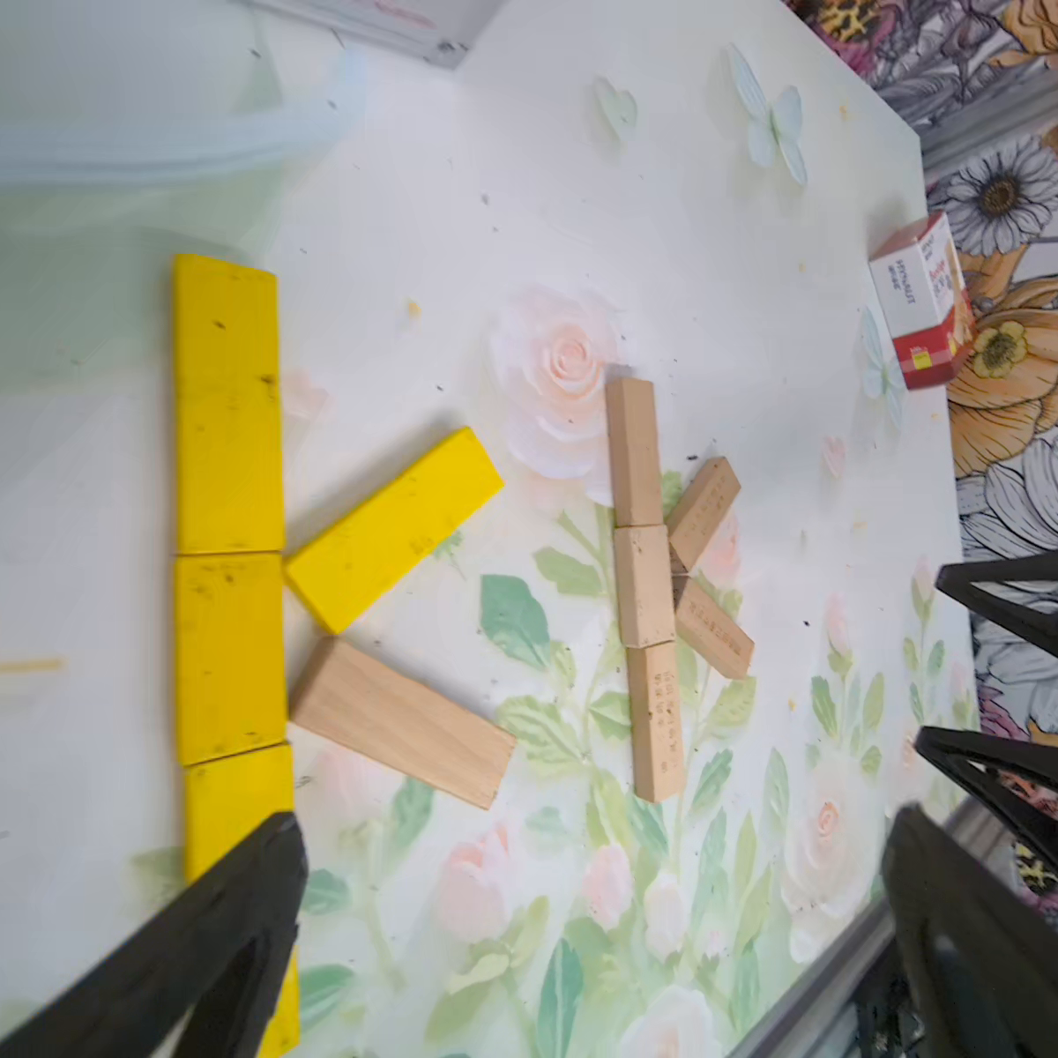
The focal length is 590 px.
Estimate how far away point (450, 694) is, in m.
0.252
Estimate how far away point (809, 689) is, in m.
0.441
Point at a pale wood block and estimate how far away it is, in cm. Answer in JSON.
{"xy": [652, 674], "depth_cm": 31.3}
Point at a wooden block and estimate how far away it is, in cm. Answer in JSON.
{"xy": [365, 707], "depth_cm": 21.3}
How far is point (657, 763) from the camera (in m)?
0.311
